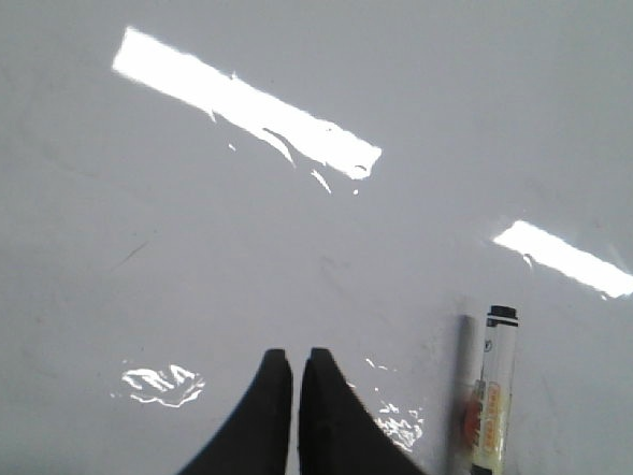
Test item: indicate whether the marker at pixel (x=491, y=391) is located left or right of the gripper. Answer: Right.
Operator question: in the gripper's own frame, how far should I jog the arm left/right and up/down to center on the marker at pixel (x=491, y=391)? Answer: 10.6 cm right, 10.8 cm down.
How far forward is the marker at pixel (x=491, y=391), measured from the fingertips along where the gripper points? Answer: 14.3 cm.
